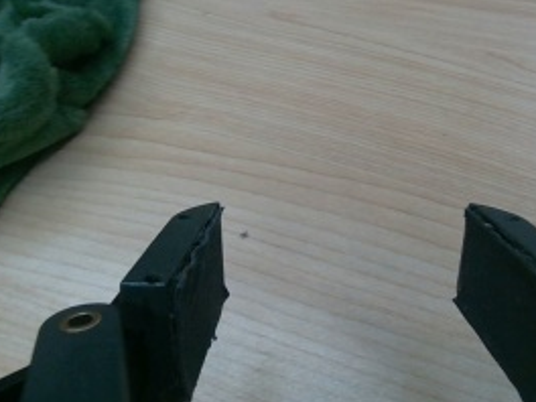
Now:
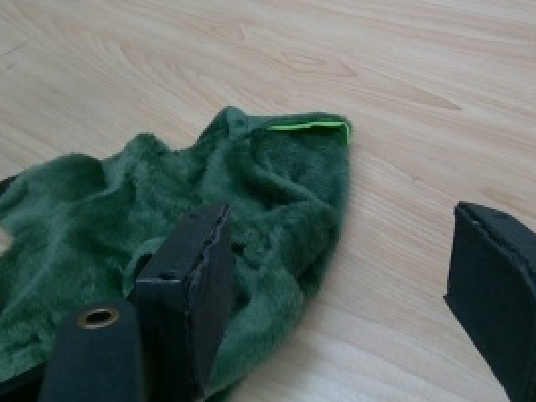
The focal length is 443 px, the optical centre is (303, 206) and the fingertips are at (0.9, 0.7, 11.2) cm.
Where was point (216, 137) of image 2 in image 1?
[1, 0]
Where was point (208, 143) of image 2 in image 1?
out of view
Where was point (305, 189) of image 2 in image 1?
[80, 11]
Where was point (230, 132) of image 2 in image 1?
out of view
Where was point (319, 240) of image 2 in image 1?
[83, 35]
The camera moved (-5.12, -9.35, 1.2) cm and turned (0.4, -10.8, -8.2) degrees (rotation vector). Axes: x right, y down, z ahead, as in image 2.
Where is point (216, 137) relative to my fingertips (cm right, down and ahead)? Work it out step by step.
Same point in image 1: (1, 0)
Lens distortion: small
With the camera's turn undone = (1, 0) rotated by (-0.4, 10.8, 8.2) degrees = (139, -9)
Disparity in y = -9 - 137 = -146 px
Pixels from centre = -9 - 206 = -215 px
Depth = (focal length * move down - pixels from centre * move ahead) / disparity = (443 * (-9.35) - (-215) * 1.2) / (-146) = (-4142.05 - (-258)) / (-146) = -3884.05 / (-146) = 26.6 cm
Right of the camera = (x - centre x) * depth / focal length = (216 - 303) * 26.6 / 443 = -5.2 cm
Down from the camera = (y - centre y) * depth / focal length = (137 - 206) * 26.6 / 443 = -4.1 cm
From the fingertips = (right, down, depth) - fingertips = (-5.2, -4.1, 26.6) - (0.9, 0.7, 11.2) = (-6.1, -4.8, 15.4) cm
If I closed now, would that point be between the fingertips? no
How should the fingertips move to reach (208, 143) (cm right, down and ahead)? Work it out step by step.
Same point in image 1: out of view, so can't triangulate
Estimated depth ~ 26.0 cm
Right of the camera = (x - centre x) * depth / focal length = (208 - 303) * 26.0 / 443 = -5.6 cm
Down from the camera = (y - centre y) * depth / focal length = (143 - 206) * 26.0 / 443 = -3.7 cm
From the fingertips = (right, down, depth) - fingertips = (-5.6, -3.7, 26.0) - (0.9, 0.7, 11.2) = (-6.5, -4.4, 14.8) cm
If I closed now, would that point be between the fingertips? no
